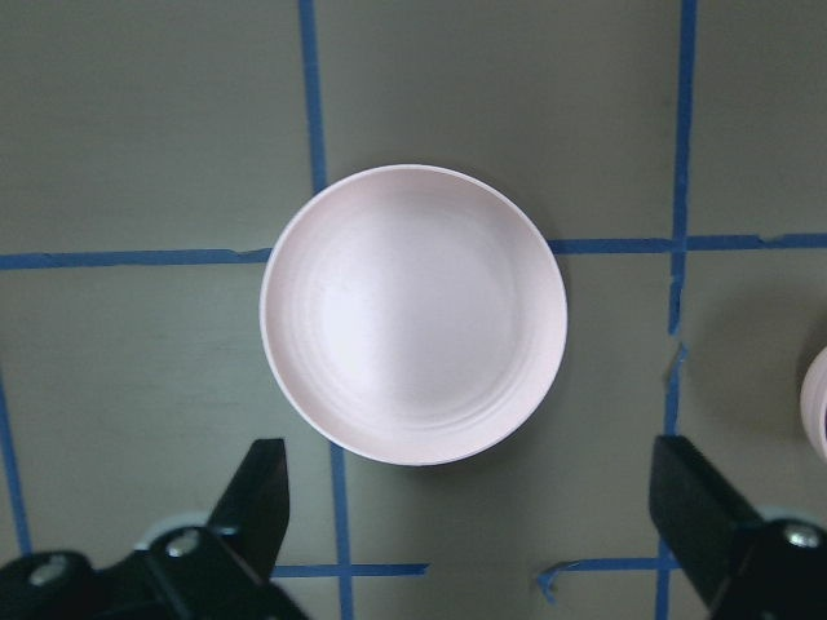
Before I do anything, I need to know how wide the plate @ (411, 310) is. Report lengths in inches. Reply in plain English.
Best guess: 7.7 in.

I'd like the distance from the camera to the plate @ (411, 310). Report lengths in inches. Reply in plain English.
16.1 in from the camera.

